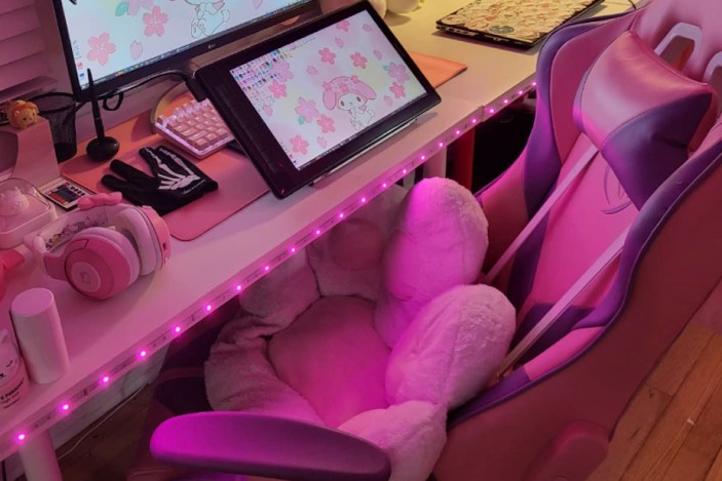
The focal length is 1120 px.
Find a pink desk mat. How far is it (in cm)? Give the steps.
Location: (216, 166)
Endpoints: (68, 178), (465, 68)
Size in pixels = √((465 - 68)² + (178 - 68)²) = 412 px
Real size ≈ 70.7 cm
Depth = focal length × real size / size in pixels = 1120 × 70.7 / 412 = 192.2 cm
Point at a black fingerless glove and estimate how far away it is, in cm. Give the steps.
Location: (162, 182)
Endpoints: (103, 177), (217, 184)
Size in pixels = √((217 - 103)² + (184 - 177)²) = 114 px
Real size ≈ 19.1 cm
Depth = focal length × real size / size in pixels = 1120 × 19.1 / 114 = 187.6 cm
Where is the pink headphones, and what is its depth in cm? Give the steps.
Location: (103, 245)
Endpoints: (34, 251), (168, 238)
Size in pixels = √((168 - 34)² + (251 - 238)²) = 135 px
Real size ≈ 19.7 cm
Depth = focal length × real size / size in pixels = 1120 × 19.7 / 135 = 163.4 cm
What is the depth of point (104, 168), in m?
1.943
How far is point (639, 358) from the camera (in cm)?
150.5
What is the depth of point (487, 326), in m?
1.659
